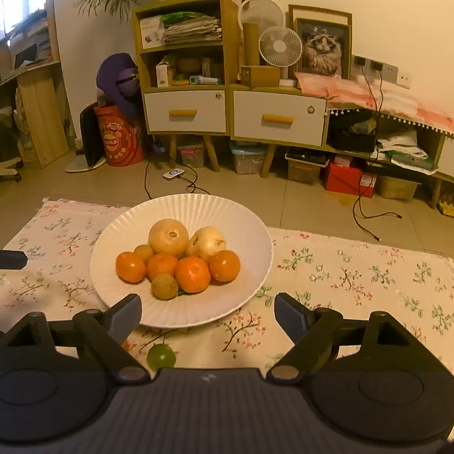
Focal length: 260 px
The span of the white ribbed plate from edge to edge is 0.207 meters.
As for the green fruit and the floral cloth, the farther away is the floral cloth.
